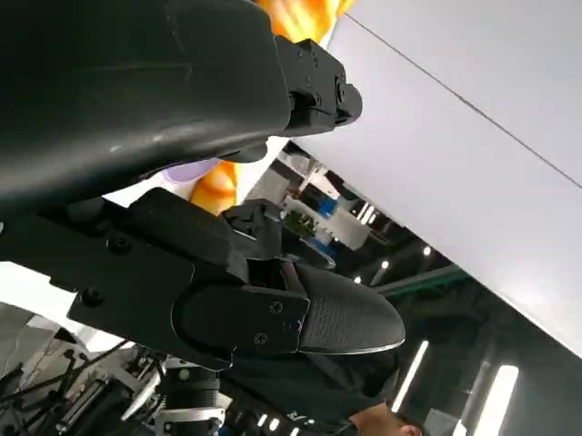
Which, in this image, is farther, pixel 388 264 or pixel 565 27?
pixel 388 264

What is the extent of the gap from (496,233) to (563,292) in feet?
0.705

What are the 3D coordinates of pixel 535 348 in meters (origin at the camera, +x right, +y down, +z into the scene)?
(1.662, 0.901, 2.460)

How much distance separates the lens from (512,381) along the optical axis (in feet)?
7.612

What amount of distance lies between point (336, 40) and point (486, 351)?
2.920 m

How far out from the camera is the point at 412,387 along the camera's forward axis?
11.175ft

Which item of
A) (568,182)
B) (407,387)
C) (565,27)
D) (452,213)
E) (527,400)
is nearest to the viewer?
(565,27)

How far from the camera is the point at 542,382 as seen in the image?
90.73 inches

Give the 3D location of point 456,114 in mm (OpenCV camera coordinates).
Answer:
(263, -172, 581)

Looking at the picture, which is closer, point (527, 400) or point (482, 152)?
point (482, 152)

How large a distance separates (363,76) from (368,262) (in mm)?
4230

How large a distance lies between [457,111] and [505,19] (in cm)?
15.4

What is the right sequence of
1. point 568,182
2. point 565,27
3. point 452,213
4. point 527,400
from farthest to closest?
point 527,400 > point 452,213 > point 568,182 > point 565,27

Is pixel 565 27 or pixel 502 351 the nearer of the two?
pixel 565 27

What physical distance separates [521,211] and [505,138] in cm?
17.8

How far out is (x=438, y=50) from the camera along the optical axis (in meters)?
0.512

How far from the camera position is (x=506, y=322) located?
2763 mm

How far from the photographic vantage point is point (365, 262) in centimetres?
469.7

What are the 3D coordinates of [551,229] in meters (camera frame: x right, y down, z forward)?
(0.482, 0.019, 0.668)

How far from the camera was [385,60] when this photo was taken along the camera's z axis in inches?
22.46

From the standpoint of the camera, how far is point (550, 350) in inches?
92.98

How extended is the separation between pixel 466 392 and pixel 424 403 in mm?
487

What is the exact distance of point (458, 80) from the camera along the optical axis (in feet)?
1.752
